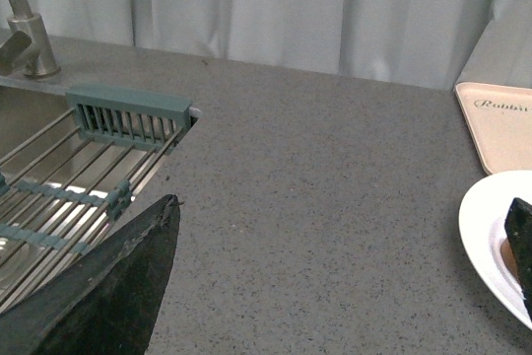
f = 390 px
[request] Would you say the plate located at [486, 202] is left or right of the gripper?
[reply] Right
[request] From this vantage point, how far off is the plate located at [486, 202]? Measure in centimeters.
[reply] 40.3 cm
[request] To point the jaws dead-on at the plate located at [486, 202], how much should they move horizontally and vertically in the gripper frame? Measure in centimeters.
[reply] Right 17.8 cm and down 19.3 cm
